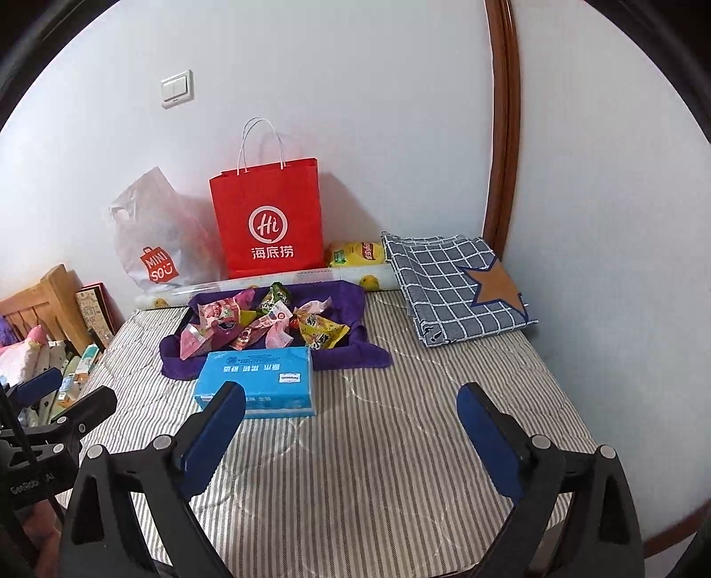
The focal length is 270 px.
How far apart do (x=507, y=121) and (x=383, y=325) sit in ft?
1.960

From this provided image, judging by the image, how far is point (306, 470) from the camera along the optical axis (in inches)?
10.78

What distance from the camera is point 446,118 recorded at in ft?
1.691

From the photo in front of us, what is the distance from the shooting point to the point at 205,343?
0.393 m

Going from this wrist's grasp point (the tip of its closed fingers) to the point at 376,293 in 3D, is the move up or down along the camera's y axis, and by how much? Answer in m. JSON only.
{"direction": "up", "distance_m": 0.068}

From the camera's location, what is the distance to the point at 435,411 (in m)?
0.343

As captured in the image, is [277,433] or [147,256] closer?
[277,433]

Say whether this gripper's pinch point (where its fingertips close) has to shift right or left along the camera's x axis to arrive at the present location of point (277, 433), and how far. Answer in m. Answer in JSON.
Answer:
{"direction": "left", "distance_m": 0.097}

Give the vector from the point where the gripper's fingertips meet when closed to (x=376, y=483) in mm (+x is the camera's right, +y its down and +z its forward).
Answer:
(27, 160, 132)

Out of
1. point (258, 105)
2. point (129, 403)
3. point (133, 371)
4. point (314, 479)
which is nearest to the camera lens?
point (314, 479)

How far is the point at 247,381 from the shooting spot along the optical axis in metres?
0.315

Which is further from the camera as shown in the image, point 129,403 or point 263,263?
point 263,263

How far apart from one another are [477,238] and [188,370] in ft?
2.258

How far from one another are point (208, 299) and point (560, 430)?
0.691m

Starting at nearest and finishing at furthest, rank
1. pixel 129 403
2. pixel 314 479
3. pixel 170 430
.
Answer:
pixel 314 479 → pixel 170 430 → pixel 129 403

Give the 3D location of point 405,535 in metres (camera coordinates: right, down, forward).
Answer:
(0.056, 0.235, 0.206)

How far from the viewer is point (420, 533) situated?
0.678 feet

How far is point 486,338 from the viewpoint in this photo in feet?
1.505

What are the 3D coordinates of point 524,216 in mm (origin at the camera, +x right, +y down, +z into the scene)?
(428, -228, 550)

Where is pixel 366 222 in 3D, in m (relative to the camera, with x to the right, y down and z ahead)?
(0.039, -0.217, 0.668)

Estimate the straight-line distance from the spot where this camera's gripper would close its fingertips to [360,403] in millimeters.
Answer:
248

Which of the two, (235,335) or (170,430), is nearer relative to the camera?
(170,430)

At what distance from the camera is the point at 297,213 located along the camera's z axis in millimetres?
520

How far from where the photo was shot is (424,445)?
298 mm

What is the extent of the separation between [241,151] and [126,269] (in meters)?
0.411

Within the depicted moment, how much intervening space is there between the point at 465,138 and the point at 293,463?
2.479 feet

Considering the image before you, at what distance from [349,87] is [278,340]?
1.828 feet
